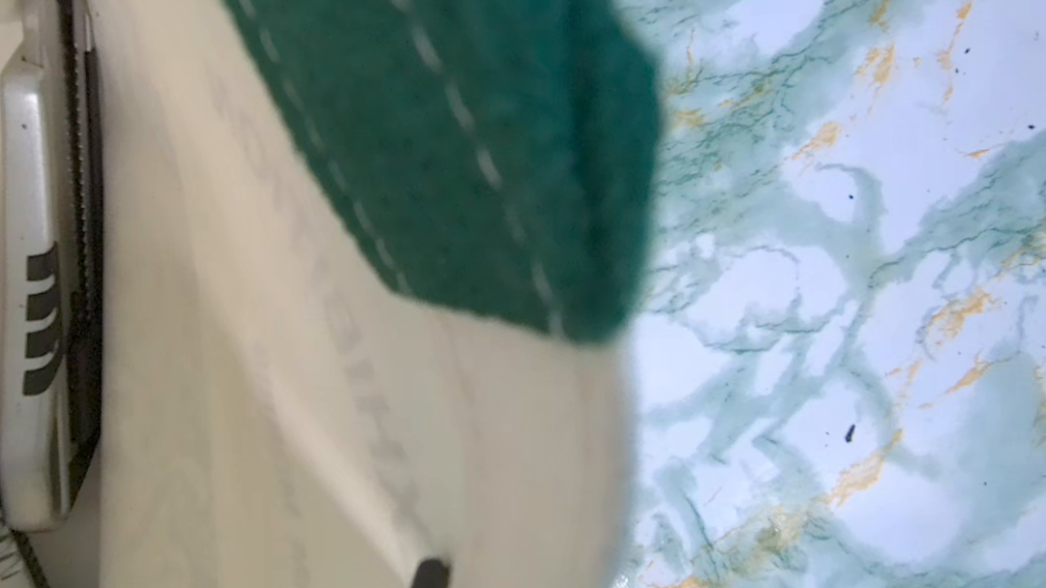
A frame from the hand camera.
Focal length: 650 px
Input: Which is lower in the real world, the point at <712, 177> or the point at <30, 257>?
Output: the point at <712, 177>
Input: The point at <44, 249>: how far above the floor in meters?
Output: around 0.052 m
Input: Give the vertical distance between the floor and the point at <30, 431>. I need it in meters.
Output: around 0.044 m
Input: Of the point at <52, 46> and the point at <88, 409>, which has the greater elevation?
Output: the point at <52, 46>
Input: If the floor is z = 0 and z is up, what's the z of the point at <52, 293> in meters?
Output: around 0.048 m
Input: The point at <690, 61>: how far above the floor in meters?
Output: around 0.000 m
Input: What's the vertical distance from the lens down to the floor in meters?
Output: around 0.223 m
